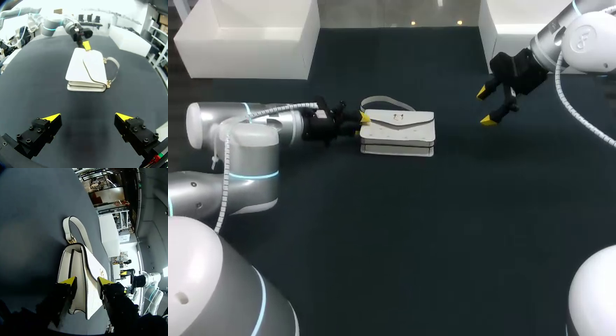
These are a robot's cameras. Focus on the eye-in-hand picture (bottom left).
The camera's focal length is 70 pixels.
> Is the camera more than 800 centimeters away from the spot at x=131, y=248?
No
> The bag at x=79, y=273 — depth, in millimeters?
123
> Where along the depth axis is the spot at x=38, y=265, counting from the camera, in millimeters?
99
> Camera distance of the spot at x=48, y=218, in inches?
5.0
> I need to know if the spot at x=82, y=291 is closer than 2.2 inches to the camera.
No
